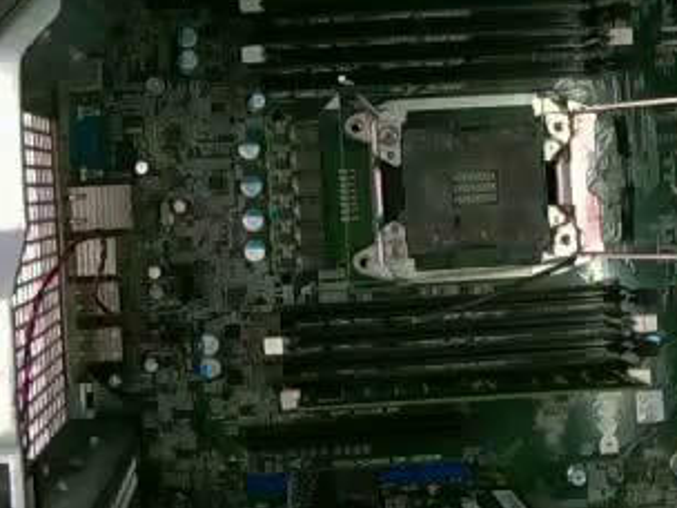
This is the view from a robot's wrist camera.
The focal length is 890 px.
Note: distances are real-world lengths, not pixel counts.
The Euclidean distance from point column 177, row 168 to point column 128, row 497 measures 0.127 m.
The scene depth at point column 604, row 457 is 0.381 m.
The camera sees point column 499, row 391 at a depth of 0.369 m.
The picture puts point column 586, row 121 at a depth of 0.361 m.
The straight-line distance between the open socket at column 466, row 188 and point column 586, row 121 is 0.055 m.
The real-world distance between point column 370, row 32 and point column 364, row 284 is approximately 0.103 m.
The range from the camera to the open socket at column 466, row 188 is 0.366 m.
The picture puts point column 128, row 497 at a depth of 0.327 m.
